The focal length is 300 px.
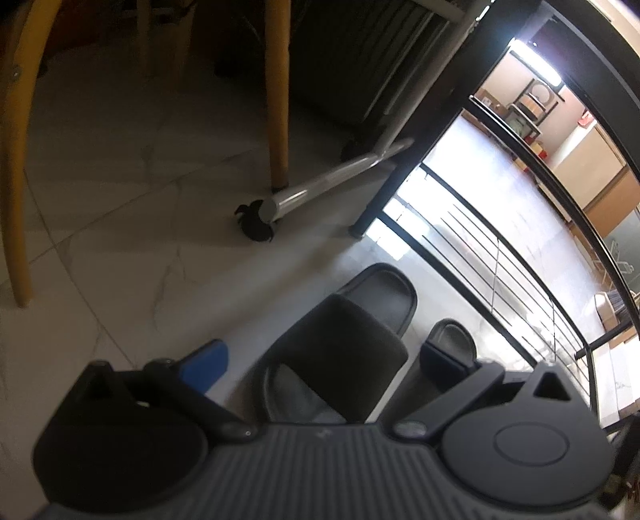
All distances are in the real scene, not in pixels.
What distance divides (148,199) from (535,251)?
1.125 meters

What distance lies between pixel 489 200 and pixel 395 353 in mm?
872

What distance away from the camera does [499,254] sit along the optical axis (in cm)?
65.3

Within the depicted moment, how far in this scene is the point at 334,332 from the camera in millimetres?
261

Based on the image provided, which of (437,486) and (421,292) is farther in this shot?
(421,292)

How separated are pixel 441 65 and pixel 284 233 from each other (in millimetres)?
338

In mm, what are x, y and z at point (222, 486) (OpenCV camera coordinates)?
(-18, 38, 40)

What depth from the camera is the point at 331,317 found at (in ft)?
0.890

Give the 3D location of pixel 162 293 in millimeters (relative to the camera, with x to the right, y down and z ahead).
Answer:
(-157, 22, 259)

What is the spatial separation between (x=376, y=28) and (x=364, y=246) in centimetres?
36.4

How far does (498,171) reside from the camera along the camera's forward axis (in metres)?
1.309

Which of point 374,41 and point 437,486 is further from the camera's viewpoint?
point 374,41

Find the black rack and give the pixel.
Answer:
(517, 259)

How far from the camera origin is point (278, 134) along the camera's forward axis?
330 millimetres

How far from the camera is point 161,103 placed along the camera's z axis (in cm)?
42.5

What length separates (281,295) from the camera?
0.322 m

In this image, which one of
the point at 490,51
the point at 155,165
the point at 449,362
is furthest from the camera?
the point at 155,165

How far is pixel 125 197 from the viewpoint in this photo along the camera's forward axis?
295 millimetres
